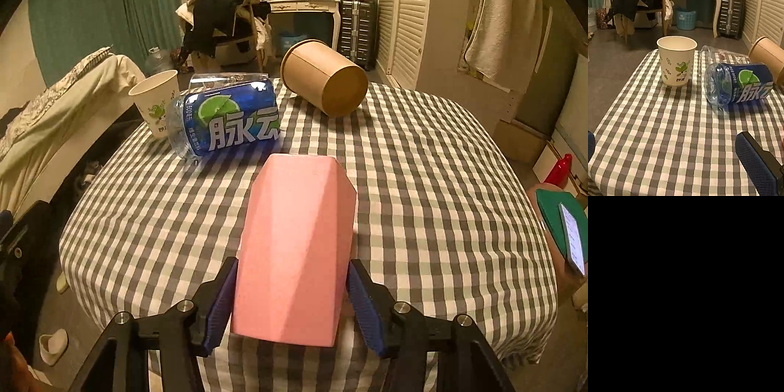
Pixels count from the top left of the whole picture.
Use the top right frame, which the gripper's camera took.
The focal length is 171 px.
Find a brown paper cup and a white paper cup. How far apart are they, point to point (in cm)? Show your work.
Brown paper cup: at (772, 61), depth ≈ 29.6 cm
White paper cup: at (677, 65), depth ≈ 28.6 cm
Offset across the image ≈ 20.0 cm
Depth offset = 29.6 − 28.6 = 1.0 cm
Straight-line distance = √(offset across the image² + depth offset²) = √(20.0² + 1.0²) = 20.0 cm
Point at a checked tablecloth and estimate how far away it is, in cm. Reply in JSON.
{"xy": [671, 132], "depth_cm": 22.5}
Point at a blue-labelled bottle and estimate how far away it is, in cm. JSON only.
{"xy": [740, 85], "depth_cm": 23.4}
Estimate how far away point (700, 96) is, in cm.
29.4
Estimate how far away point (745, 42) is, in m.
1.956
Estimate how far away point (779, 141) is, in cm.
19.7
